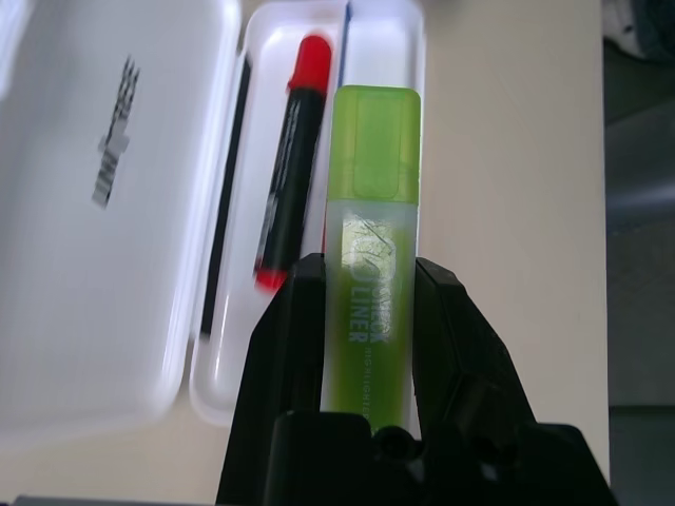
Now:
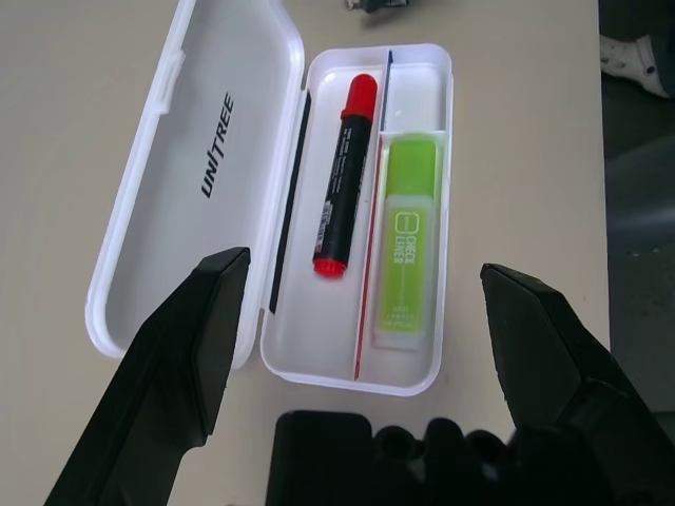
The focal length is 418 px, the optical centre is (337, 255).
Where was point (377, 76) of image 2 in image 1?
[331, 36]
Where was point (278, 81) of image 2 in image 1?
[206, 43]
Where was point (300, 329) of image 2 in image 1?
[239, 360]
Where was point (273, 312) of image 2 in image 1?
[206, 342]
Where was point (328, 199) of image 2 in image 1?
[271, 197]
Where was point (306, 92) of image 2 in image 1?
[243, 57]
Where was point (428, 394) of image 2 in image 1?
hidden
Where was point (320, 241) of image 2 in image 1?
[261, 252]
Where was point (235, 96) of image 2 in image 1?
[142, 62]
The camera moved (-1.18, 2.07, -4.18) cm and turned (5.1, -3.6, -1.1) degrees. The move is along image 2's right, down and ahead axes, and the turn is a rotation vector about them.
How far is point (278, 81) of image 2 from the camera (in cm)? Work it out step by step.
Same point in image 1: (206, 43)
Lens distortion: small
Without the rotation = (206, 43) rotated by (-5.1, 3.6, 1.1) degrees = (242, 89)
Disparity in x = 242 - 278 = -36 px
Pixels from centre = 242 - 337 = -95 px
Depth = (focal length × move right - pixels from centre × move ahead) / disparity = (418 × (-1.18) - (-95) × (-4.18)) / (-36) = (-493.24 - 397.1) / (-36) = -890.34 / (-36) = 24.7 cm
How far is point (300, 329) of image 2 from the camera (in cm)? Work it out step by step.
Same point in image 1: (239, 360)
Lens distortion: small
Without the rotation = (239, 360) rotated by (-5.1, 3.6, 1.1) degrees = (262, 397)
Disparity in y = 397 - 329 = 68 px
Pixels from centre = 397 - 255 = 142 px
Depth = (focal length × move down - pixels from centre × move ahead) / disparity = (418 × 2.07 - 142 × (-4.18)) / 68 = (865.26 - (-593.56)) / 68 = 1458.82 / 68 = 21.5 cm
